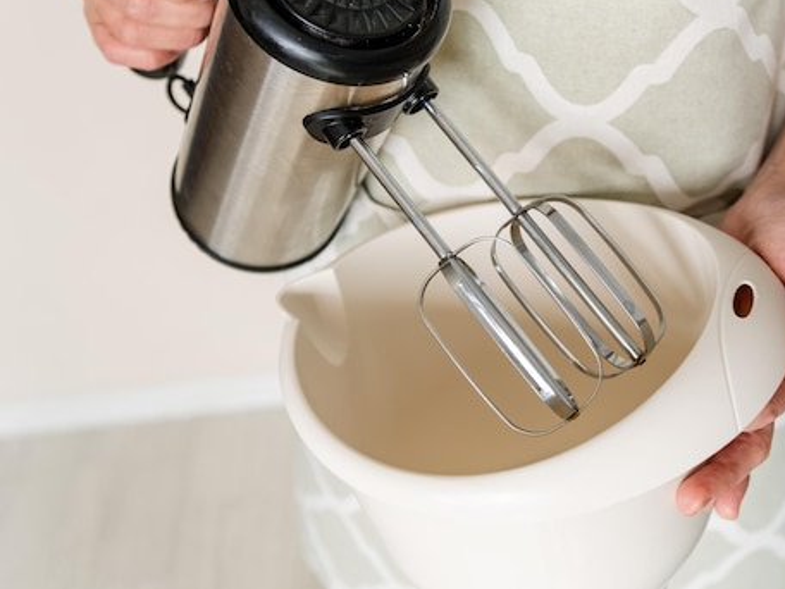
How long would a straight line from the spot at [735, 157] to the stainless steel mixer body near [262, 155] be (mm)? 263mm.
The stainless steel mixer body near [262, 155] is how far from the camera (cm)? 80.8cm.
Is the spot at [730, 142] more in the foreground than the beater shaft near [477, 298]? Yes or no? No.
